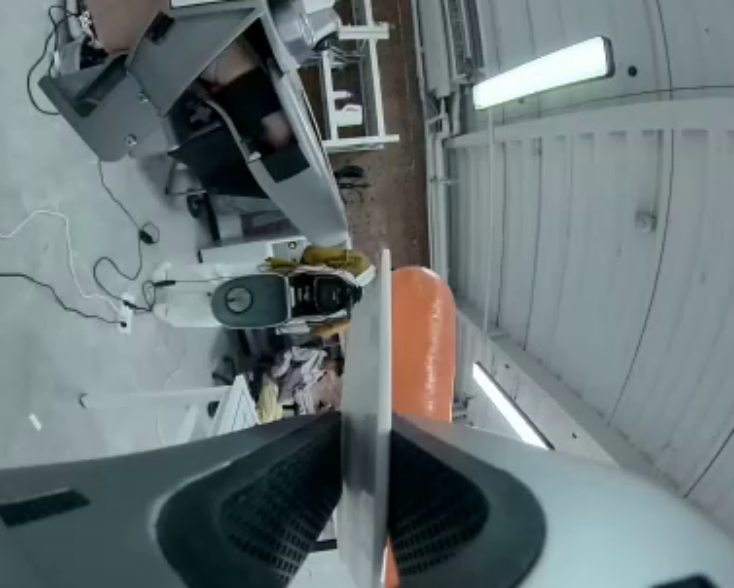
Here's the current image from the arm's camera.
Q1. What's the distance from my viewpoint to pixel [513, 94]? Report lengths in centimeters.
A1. Close to 148.1 cm.

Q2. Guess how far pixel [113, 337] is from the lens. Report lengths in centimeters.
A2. 123.4 cm.

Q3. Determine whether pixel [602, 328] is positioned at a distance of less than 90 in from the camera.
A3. Yes

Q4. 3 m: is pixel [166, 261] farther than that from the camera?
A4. No

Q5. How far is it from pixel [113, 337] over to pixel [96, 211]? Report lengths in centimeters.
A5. roughly 67.7 cm

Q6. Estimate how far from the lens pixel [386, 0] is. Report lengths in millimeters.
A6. Somewhere near 2351 mm.

